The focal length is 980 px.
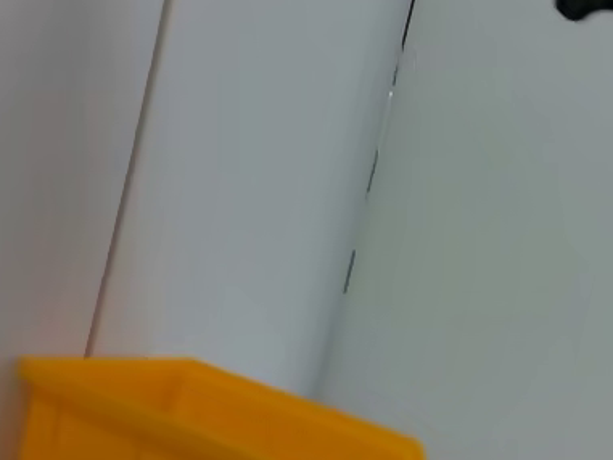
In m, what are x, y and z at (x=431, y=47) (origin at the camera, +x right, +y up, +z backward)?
(0.119, 0.173, -0.929)

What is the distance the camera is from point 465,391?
2.911 ft

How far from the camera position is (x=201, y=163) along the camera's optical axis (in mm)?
658

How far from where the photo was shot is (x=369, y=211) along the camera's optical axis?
3.100 feet

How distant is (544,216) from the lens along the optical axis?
0.868 meters

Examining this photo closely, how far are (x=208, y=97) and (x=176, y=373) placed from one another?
18.2 cm

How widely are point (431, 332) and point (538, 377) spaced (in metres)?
0.106

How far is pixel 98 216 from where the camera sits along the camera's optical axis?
0.574 meters

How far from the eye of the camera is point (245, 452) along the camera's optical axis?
1.464 feet

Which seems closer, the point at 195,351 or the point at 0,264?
the point at 0,264

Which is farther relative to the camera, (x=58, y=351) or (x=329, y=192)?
(x=329, y=192)

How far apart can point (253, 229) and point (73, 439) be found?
0.890 ft

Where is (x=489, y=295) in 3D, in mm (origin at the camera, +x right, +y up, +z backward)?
(166, -59, -884)

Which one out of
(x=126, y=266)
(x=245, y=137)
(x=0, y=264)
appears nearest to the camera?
(x=0, y=264)

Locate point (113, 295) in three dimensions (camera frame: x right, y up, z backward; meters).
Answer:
(-0.118, -0.040, -0.603)

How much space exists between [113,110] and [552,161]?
1.468ft

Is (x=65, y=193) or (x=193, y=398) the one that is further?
(x=193, y=398)

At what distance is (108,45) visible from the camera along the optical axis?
1.804 feet

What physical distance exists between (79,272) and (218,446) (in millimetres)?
165

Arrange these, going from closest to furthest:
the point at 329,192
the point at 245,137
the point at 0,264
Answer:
the point at 0,264, the point at 245,137, the point at 329,192

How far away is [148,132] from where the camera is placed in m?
0.598

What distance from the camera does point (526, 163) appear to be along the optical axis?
0.879 m

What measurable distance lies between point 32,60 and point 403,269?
495 millimetres
